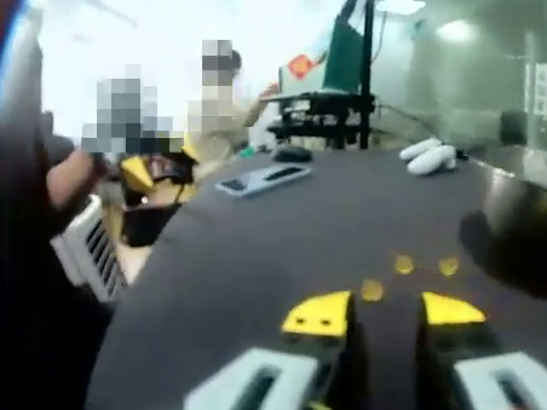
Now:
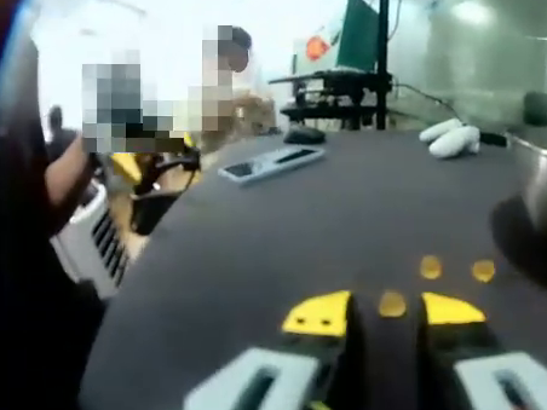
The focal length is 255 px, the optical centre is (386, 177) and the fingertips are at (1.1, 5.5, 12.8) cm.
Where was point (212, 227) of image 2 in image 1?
[214, 235]
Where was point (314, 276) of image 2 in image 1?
[306, 279]
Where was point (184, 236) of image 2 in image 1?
[187, 243]
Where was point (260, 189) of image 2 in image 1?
[255, 202]
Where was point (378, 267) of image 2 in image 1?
[360, 269]
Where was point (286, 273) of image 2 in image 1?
[282, 275]
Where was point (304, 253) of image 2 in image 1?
[297, 258]
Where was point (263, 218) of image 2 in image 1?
[259, 228]
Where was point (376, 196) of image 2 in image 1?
[359, 210]
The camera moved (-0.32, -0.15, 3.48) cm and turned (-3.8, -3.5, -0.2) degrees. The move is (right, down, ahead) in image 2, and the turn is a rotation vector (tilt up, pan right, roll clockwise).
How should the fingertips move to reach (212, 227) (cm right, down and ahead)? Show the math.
In image 1: (214, 235)
Lens distortion: too large to triangulate
Depth ~ 19.9 cm
Right of the camera ~ -16.6 cm
Down from the camera ~ 4.8 cm
From the fingertips = (right, down, depth) - fingertips = (-16.6, 4.8, 19.9) - (1.1, 5.5, 12.8) = (-17.7, -0.7, 7.1) cm
Between the fingers? no
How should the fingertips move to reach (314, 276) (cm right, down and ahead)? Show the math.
In image 1: (306, 279)
Lens distortion: too large to triangulate
Depth ~ 15.6 cm
Right of the camera ~ -4.8 cm
Down from the camera ~ 6.6 cm
From the fingertips = (right, down, depth) - fingertips = (-4.8, 6.6, 15.6) - (1.1, 5.5, 12.8) = (-5.9, 1.1, 2.8) cm
Between the fingers? no
